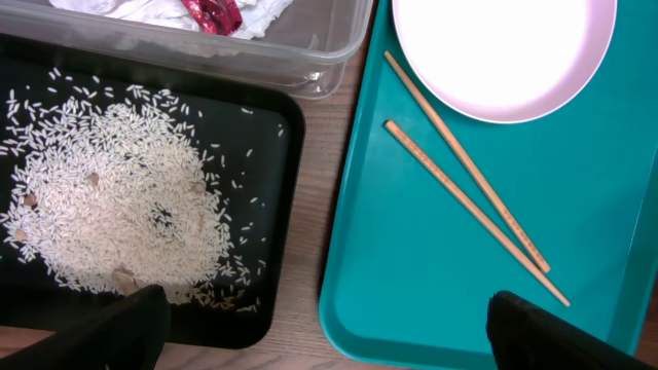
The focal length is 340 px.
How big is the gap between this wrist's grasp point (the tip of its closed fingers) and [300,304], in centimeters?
20.4

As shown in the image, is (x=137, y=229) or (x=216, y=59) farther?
(x=137, y=229)

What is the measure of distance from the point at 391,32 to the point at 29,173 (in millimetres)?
300

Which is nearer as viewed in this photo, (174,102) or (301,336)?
(174,102)

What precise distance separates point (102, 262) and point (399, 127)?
0.856ft

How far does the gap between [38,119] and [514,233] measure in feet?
1.31

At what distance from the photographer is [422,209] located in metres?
0.29

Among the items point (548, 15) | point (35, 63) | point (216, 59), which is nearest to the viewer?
point (216, 59)

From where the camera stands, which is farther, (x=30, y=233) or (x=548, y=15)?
(x=548, y=15)

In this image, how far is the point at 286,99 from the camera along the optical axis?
0.24 m

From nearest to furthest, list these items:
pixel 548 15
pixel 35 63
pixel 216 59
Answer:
pixel 216 59 → pixel 35 63 → pixel 548 15

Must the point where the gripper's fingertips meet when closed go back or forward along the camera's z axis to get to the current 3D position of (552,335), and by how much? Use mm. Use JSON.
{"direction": "back", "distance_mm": 26}

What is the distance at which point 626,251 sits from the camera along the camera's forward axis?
31.7 cm

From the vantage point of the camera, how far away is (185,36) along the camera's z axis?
0.16 m

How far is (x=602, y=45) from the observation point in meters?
0.28

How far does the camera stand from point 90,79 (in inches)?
9.71

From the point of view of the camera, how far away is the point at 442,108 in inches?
11.15

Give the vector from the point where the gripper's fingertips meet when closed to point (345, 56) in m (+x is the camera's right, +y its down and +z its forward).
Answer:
(0.009, -0.100, 0.074)

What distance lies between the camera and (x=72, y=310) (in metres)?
0.25

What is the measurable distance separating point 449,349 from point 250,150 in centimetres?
25.2

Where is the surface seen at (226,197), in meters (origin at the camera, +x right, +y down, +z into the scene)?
(-0.082, 0.009, 0.267)

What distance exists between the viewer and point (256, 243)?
0.900ft

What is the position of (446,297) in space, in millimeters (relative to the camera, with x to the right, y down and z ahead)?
(105, 100, 300)

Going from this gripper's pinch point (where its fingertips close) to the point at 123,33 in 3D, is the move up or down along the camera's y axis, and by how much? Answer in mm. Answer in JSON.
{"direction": "up", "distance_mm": 109}

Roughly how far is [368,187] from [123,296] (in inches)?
8.48

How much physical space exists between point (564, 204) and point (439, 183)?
124mm

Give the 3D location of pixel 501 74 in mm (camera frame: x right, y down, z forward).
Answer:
(146, -95, 283)
